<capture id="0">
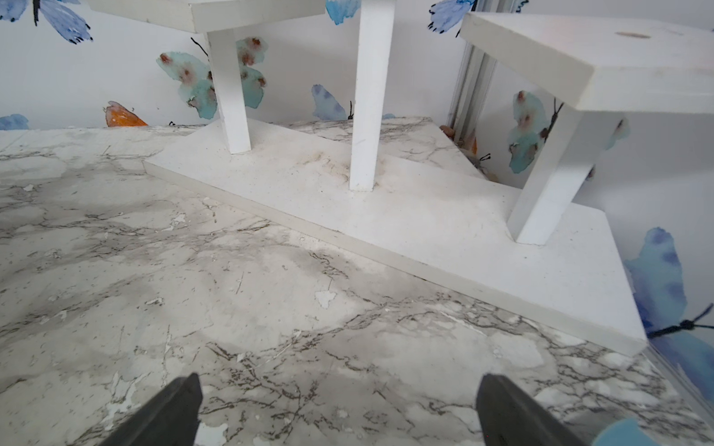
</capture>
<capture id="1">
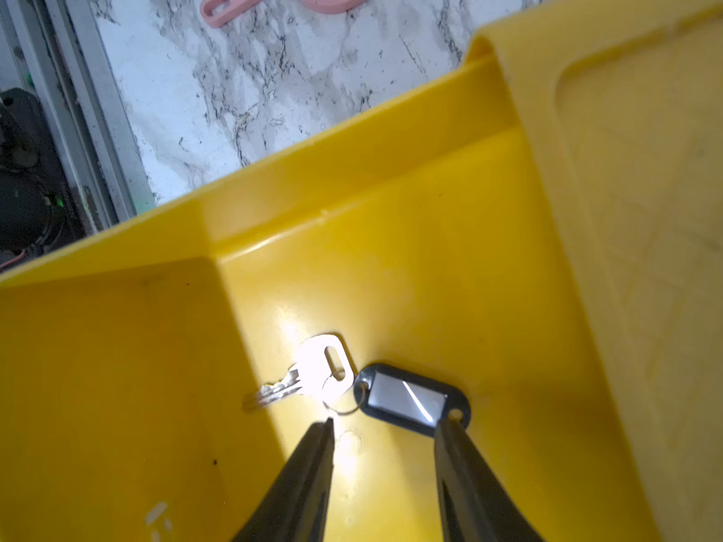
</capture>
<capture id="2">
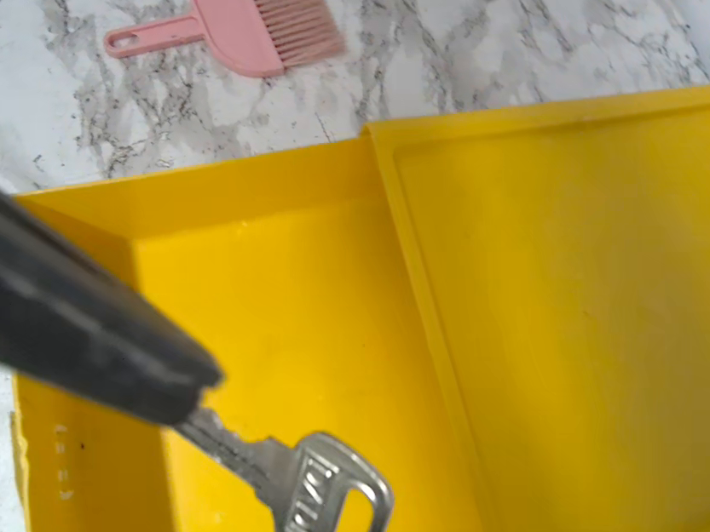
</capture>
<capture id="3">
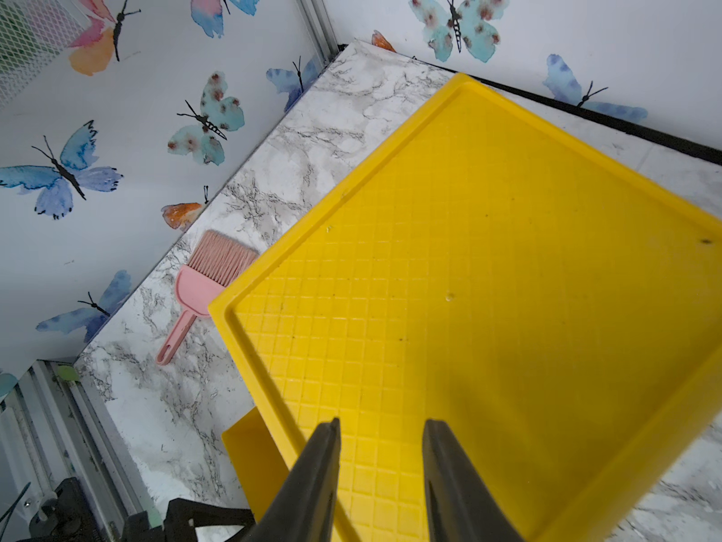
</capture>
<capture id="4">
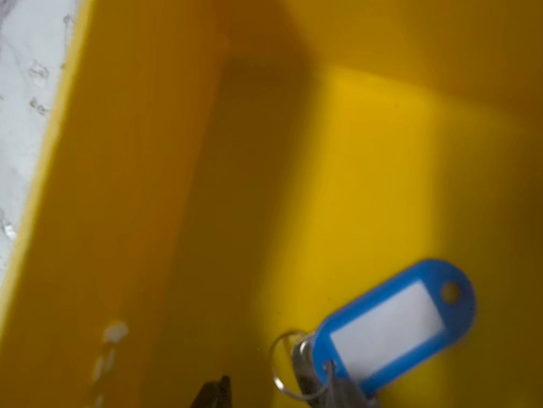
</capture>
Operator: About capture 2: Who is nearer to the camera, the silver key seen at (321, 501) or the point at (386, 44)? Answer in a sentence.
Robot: The silver key seen at (321, 501) is closer to the camera.
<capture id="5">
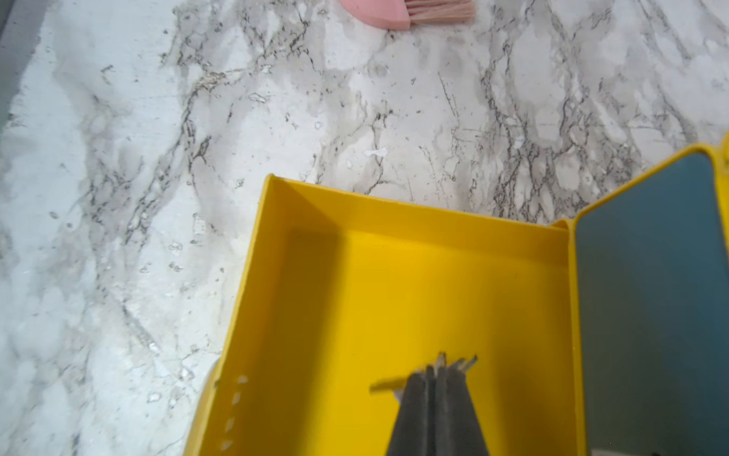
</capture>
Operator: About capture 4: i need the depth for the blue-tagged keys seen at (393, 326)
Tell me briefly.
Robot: I'd say 10.3 cm.
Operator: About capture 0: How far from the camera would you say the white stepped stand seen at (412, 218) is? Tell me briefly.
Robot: Somewhere near 28.9 cm.
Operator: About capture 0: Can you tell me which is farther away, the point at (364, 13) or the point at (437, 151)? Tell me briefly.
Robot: Looks like the point at (437, 151).
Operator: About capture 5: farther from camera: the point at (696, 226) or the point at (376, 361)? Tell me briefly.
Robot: It would be the point at (376, 361).
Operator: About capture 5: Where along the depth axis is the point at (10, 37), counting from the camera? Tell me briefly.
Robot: It's roughly 24.6 cm from the lens.
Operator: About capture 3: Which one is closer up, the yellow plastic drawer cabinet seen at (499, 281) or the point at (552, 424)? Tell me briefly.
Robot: It looks like the point at (552, 424) is nearer.
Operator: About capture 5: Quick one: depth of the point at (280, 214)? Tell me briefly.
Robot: That's 19.6 cm.
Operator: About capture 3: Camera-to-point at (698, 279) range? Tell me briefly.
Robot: Depth: 11.5 cm.
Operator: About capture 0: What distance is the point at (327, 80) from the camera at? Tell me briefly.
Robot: Roughly 44.7 cm.
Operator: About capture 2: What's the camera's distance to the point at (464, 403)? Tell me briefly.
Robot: It's about 20.5 cm away.
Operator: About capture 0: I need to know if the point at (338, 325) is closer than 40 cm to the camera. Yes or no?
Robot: yes
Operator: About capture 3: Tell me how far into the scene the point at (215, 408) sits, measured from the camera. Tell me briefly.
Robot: It's roughly 40.2 cm from the lens.
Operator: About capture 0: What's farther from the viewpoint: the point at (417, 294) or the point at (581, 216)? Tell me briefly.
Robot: The point at (581, 216), it's more distant.
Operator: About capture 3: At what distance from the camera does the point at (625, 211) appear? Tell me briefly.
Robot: That's 13.0 cm.
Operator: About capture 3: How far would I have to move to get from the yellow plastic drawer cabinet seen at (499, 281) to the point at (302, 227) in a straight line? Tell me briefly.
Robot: Somewhere around 10.8 cm.
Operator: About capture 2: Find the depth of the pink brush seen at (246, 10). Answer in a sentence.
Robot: The camera is 50.1 cm from the pink brush seen at (246, 10).
